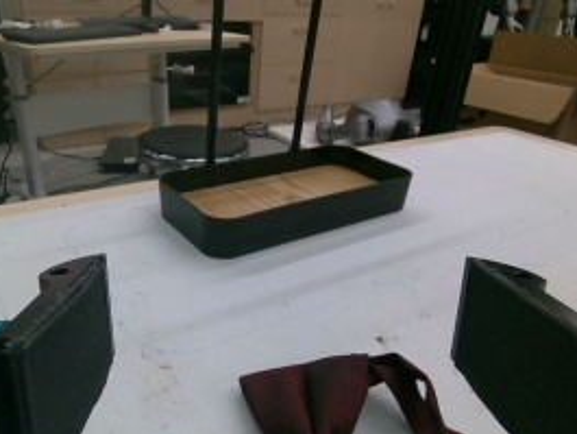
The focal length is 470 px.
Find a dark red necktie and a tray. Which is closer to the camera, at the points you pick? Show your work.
Dark red necktie: at (305, 398), depth ≈ 19.1 cm
Tray: at (334, 197), depth ≈ 35.2 cm
Depths: 19.1 < 35.2
Closer to the camera: dark red necktie
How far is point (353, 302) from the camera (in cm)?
28.4
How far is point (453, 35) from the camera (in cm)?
130.7
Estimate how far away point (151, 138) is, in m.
1.306
